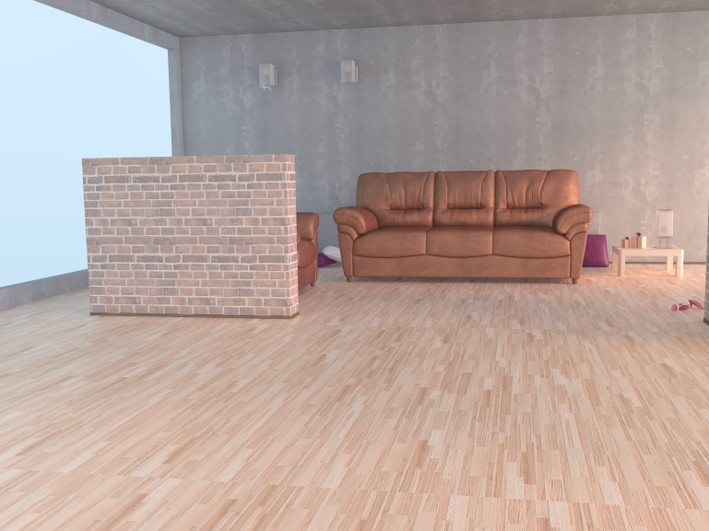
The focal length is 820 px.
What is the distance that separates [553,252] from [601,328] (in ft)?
6.73

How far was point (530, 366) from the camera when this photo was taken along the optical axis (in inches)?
152

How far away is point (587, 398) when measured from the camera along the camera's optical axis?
327 cm

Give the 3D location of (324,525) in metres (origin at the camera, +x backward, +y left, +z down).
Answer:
(-2.09, 0.08, 0.67)

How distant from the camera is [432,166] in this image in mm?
8648

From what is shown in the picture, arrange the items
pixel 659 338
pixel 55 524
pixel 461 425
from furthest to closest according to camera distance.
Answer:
1. pixel 659 338
2. pixel 461 425
3. pixel 55 524

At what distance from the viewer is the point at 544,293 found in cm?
629

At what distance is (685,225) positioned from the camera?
822 cm

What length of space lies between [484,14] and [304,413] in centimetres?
591

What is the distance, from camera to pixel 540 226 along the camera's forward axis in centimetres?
738

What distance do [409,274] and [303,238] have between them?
38.9 inches

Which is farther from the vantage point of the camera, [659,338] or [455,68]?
[455,68]

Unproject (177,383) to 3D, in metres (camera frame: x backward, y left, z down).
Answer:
(-3.62, 0.79, 0.53)

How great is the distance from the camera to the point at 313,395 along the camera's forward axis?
133 inches

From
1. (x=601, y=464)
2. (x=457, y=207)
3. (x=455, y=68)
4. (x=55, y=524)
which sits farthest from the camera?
(x=455, y=68)

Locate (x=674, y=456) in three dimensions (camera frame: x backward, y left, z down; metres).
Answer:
(-2.58, -1.01, 0.61)

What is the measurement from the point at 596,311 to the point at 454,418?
8.88 ft

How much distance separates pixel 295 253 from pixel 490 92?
12.9ft

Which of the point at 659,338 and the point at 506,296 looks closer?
the point at 659,338

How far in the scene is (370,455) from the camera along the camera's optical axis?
8.62ft

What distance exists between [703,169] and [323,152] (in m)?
3.88

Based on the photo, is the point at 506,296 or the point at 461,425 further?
the point at 506,296

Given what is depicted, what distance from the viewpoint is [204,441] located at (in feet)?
9.20
